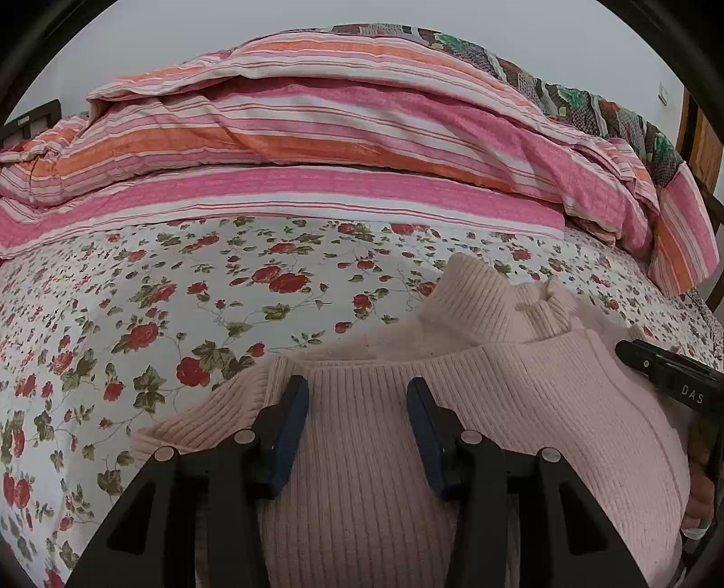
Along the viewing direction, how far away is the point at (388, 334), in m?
0.152 m

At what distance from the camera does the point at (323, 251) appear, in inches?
8.4 in

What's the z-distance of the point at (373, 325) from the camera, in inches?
6.3 in

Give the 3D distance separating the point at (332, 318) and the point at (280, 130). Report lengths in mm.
242 mm

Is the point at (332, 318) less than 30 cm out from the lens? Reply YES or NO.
YES

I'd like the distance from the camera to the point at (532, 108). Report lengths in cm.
26.8 cm

